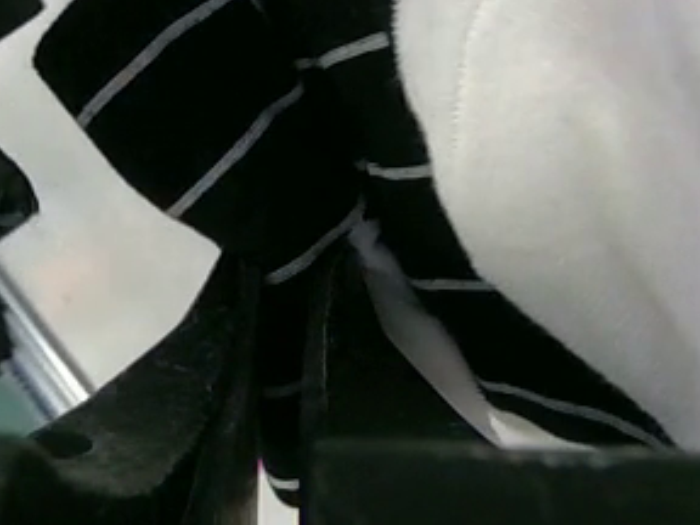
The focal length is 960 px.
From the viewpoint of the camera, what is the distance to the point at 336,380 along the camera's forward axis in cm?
9.2

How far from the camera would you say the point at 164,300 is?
0.860ft

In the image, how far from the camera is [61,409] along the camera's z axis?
429 millimetres

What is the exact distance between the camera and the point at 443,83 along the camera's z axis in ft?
0.276

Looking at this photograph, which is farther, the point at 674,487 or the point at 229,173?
the point at 229,173

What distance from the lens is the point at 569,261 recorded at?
0.281 ft

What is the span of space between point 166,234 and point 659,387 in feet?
0.540

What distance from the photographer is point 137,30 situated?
120 millimetres

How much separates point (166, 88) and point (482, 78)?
0.053 meters

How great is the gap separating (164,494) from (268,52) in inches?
3.49

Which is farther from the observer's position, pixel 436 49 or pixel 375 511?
pixel 436 49

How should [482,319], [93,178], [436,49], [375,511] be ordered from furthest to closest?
[93,178]
[482,319]
[436,49]
[375,511]

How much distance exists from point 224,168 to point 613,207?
0.057 metres

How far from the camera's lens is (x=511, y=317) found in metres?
0.108

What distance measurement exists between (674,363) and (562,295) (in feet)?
0.038

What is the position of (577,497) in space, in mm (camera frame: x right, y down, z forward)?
(8, 8, 34)

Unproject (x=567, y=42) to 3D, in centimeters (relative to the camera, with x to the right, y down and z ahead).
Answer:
(1.8, -1.8, 7.8)

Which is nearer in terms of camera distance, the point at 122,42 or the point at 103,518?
the point at 103,518

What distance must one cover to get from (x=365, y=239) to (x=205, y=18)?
36 millimetres

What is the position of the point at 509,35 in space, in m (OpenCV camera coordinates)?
(0.013, -0.019, 0.079)

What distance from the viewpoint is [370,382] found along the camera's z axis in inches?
3.59

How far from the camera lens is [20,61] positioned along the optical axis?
0.254 metres

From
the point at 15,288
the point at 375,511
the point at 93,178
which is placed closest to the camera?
the point at 375,511
